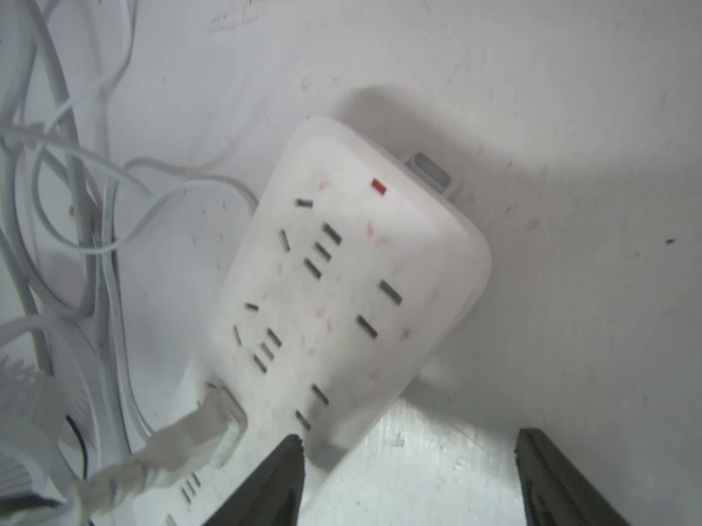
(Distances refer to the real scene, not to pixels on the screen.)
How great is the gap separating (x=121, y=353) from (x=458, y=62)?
0.251 m

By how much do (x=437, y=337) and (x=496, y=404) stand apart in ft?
0.126

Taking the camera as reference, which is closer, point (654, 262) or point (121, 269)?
point (654, 262)

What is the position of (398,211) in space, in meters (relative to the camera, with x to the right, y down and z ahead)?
(0.013, -0.013, 0.079)

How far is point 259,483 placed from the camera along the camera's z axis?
74 mm

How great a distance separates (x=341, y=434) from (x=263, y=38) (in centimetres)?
14.7

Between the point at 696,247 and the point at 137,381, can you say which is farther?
the point at 137,381

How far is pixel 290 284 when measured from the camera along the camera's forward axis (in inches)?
3.95

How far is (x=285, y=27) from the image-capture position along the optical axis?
0.403ft

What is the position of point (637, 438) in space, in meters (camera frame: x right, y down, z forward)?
(0.081, 0.046, 0.076)

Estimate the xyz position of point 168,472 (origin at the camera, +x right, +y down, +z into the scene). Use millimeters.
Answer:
(-60, 66, 103)

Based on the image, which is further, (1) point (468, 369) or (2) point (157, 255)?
(2) point (157, 255)

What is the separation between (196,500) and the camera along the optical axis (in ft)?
0.449

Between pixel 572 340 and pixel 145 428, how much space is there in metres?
0.248

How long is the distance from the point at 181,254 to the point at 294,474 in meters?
0.129

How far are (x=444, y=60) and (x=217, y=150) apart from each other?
4.31 inches

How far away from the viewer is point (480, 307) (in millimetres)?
94

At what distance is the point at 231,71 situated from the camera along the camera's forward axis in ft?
0.459

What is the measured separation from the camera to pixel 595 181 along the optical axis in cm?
7.7

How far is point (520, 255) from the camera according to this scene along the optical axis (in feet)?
0.286

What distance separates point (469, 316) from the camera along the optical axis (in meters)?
0.096

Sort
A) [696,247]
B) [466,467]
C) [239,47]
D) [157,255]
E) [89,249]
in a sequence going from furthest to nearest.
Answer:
[89,249] > [157,255] > [239,47] > [466,467] > [696,247]

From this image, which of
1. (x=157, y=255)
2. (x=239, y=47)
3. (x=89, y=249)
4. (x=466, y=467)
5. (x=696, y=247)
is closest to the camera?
(x=696, y=247)
